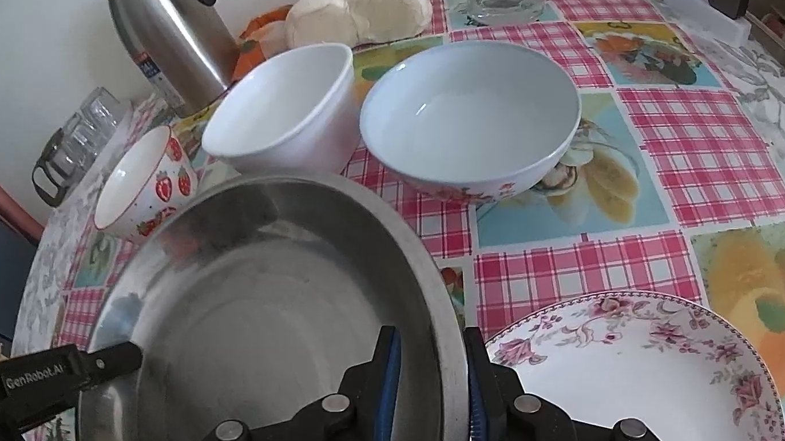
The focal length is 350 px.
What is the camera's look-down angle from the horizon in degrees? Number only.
53
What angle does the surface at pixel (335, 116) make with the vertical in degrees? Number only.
12
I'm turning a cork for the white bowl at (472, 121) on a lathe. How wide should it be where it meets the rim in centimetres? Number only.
10.7
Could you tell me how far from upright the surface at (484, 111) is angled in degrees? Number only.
82
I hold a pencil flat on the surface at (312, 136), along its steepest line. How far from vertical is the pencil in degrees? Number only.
12
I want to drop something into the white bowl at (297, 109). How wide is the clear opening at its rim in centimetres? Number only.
10.7
